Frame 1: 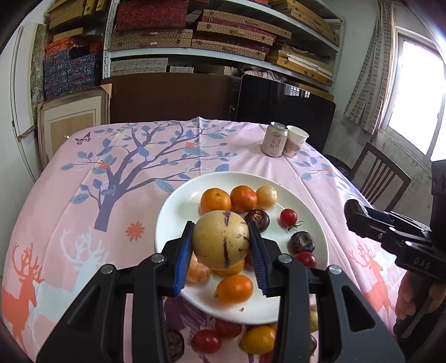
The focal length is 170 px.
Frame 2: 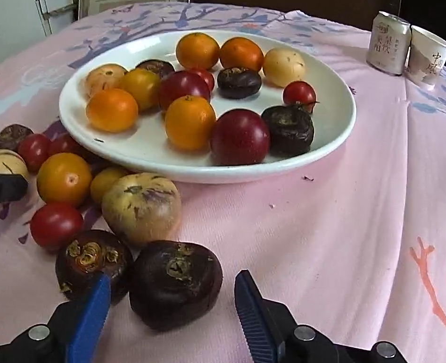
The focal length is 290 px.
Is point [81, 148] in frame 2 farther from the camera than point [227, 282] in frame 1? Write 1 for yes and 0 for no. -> 1
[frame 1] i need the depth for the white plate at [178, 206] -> 0.25 m
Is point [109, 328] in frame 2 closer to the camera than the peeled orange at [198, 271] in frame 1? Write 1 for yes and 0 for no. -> 1
